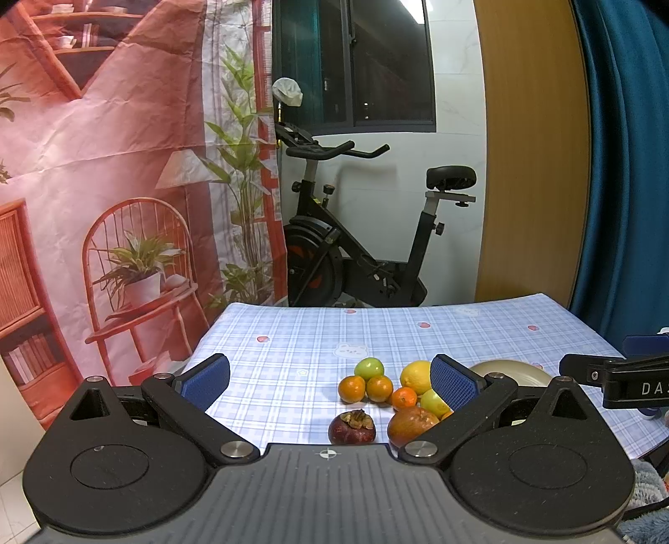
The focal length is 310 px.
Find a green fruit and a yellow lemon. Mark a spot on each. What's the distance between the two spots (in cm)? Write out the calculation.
Green fruit: at (370, 367), depth ≈ 45.0 cm
Yellow lemon: at (414, 376), depth ≈ 41.9 cm
Offset across the image ≈ 6.1 cm
Depth offset = 45.0 - 41.9 = 3.1 cm
Total distance = sqrt(offset across the image^2 + depth offset^2) = sqrt(6.1^2 + 3.1^2) = 6.8 cm
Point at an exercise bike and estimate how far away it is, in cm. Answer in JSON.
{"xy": [319, 273], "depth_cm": 144.1}
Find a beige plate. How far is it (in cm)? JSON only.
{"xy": [523, 373], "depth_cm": 41.4}
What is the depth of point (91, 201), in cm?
61.3
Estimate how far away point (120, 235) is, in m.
0.712
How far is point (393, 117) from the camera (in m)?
1.381
